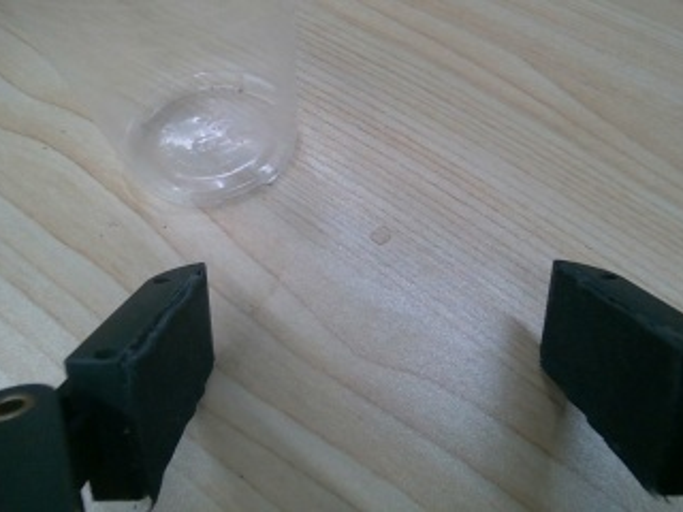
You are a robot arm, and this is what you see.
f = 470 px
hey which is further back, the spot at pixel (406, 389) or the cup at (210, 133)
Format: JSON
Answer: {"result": "cup at (210, 133)"}
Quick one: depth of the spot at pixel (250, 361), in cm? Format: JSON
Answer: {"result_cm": 10.2}
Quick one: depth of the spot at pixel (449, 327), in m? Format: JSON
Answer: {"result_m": 0.107}
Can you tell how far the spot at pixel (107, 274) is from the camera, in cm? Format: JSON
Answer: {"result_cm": 11.3}
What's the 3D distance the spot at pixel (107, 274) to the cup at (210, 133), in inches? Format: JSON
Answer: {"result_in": 1.9}
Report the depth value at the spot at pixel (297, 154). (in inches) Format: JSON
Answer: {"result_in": 5.2}
